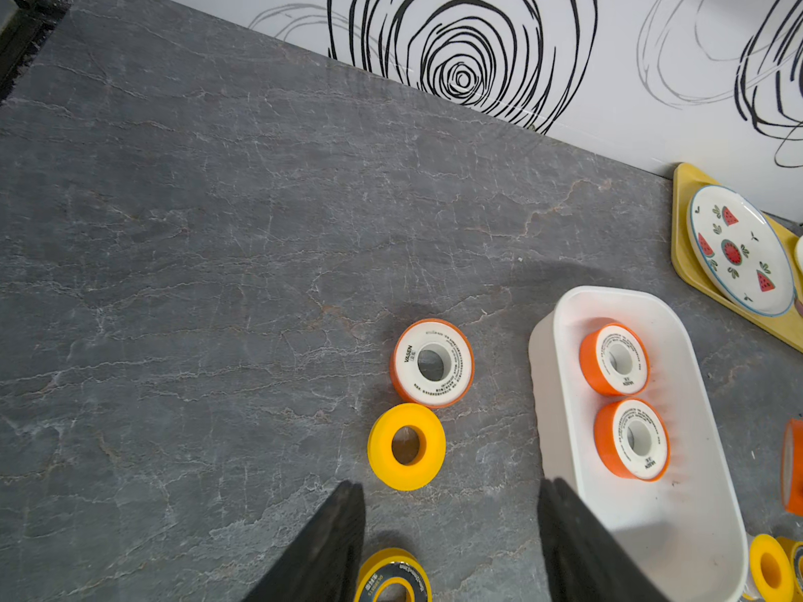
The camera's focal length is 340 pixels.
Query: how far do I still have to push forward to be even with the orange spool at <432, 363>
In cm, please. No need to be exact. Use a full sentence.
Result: The forward distance from the fingertips along the tool axis to the orange spool at <432, 363> is 19 cm.
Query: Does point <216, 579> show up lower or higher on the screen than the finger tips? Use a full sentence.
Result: In the photo, point <216, 579> appears lower than the finger tips.
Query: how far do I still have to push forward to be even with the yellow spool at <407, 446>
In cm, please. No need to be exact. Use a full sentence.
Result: The forward distance from the fingertips along the tool axis to the yellow spool at <407, 446> is 14 cm.
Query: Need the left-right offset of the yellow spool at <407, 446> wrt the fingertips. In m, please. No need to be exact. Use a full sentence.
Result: The lateral move that lines the hand up with the yellow spool at <407, 446> is 0.04 m to the left.
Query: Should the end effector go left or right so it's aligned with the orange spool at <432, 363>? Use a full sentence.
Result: The orange spool at <432, 363> is positioned to the gripper's left.
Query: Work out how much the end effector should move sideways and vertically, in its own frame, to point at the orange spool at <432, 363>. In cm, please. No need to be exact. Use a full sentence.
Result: To line the gripper up with the orange spool at <432, 363> in its own frame, it should move 2 cm to the left and 10 cm down.
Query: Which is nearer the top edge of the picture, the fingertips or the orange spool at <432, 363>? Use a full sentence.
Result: The orange spool at <432, 363> is nearer the top of the picture than the fingertips.
